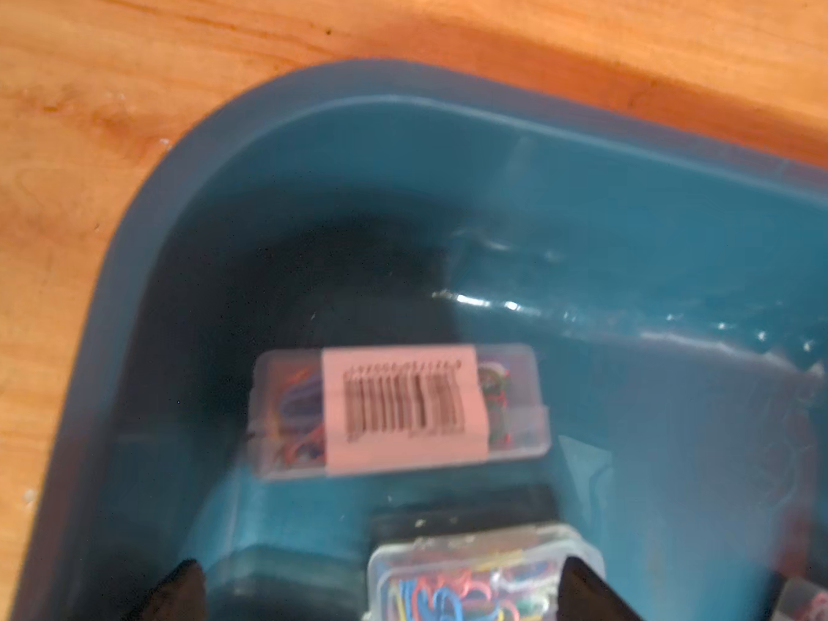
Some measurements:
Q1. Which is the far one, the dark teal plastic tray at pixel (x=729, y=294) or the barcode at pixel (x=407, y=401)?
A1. Probably the dark teal plastic tray.

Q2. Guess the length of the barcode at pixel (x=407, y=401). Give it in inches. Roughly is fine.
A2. It's about 1 in long.

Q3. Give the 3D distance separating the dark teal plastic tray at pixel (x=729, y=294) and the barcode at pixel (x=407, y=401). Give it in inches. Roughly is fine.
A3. 4 in

